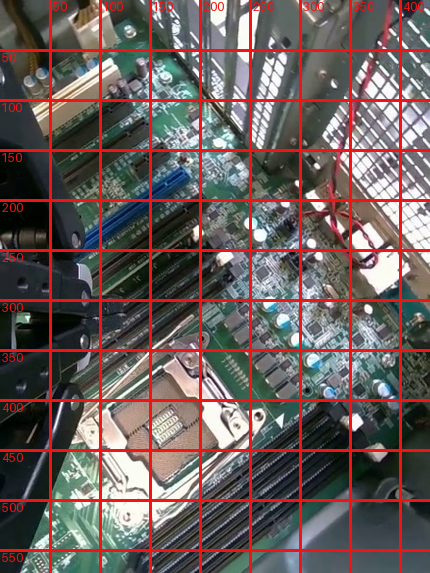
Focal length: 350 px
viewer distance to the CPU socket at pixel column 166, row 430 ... 20.5 centimetres.
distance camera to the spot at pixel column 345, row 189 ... 19.5 centimetres.
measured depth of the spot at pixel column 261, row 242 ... 21.2 centimetres.
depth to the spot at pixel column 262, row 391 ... 20.8 centimetres.
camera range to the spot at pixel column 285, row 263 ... 21.7 centimetres.
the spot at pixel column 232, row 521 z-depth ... 19.6 centimetres.
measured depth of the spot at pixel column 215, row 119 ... 22.8 centimetres.
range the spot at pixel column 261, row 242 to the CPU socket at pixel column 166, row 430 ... 12.4 centimetres.
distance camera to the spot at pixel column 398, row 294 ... 20.8 centimetres.
